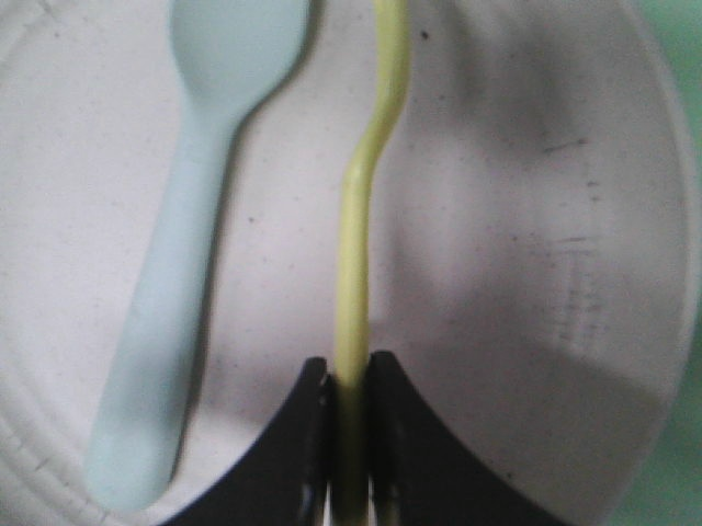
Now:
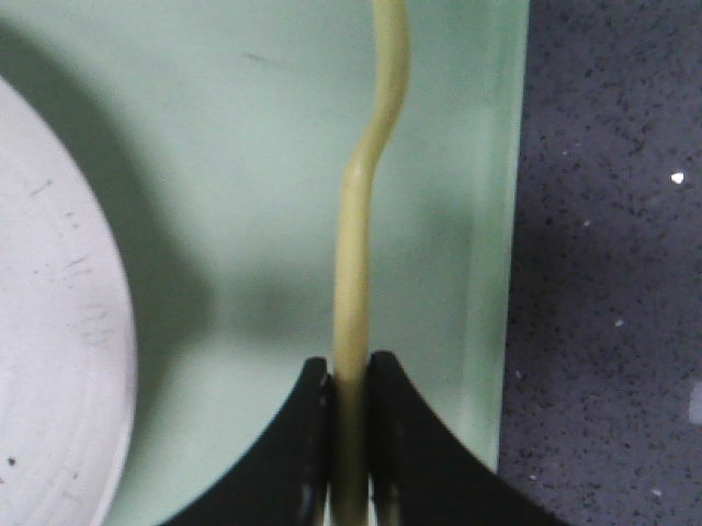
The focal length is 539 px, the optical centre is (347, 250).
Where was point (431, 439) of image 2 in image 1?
on the gripper
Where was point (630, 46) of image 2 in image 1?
out of view
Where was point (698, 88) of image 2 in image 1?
out of view
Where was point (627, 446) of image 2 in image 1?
out of view
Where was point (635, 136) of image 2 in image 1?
out of view
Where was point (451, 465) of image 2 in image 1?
on the gripper
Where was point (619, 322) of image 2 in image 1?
out of view
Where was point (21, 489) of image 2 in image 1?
hidden
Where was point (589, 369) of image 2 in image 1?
out of view
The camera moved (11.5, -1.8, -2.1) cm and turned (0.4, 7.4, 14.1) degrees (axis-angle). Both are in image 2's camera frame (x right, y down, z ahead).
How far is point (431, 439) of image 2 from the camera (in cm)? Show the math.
Same point in image 1: it moves with the camera, so can't triangulate
Depth by eye ≈ 8.0 cm
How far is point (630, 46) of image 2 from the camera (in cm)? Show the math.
Same point in image 1: out of view, so can't triangulate
Depth by eye ≈ 18.9 cm
